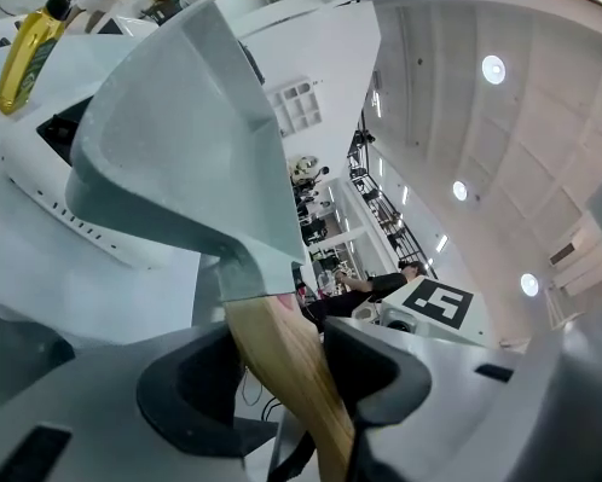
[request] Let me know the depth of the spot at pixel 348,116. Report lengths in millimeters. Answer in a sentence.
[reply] The z-distance from the camera to the spot at pixel 348,116 is 3740 mm.
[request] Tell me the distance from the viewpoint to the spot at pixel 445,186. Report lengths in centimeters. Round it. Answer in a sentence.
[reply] Measured from the camera, the spot at pixel 445,186 is 525 cm away.
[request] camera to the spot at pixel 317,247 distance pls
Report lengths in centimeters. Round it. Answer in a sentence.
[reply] The distance between the lens and the spot at pixel 317,247 is 559 cm.
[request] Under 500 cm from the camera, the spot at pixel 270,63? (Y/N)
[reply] Y
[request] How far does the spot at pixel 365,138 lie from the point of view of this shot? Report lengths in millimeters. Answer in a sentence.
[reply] The distance between the lens and the spot at pixel 365,138 is 5592 mm.
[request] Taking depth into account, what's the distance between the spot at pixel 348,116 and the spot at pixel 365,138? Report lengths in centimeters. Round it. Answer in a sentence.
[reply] In the real scene, the spot at pixel 348,116 and the spot at pixel 365,138 are separated by 222 cm, point to point.
